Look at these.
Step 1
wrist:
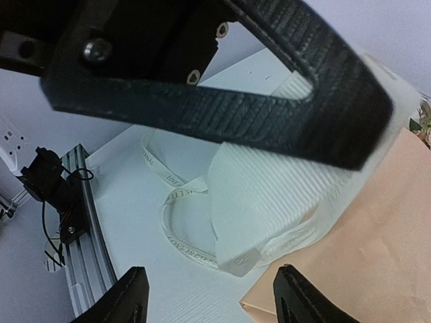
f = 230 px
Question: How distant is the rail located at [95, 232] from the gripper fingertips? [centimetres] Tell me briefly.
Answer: I estimate 37.1 centimetres.

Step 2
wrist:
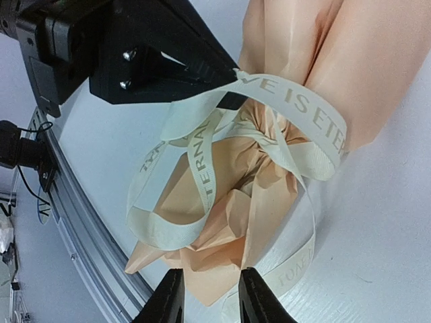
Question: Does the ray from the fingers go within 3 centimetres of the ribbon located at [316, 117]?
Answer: No

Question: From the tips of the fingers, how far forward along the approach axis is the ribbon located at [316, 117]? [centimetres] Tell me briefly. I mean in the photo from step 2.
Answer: Approximately 4.1 centimetres.

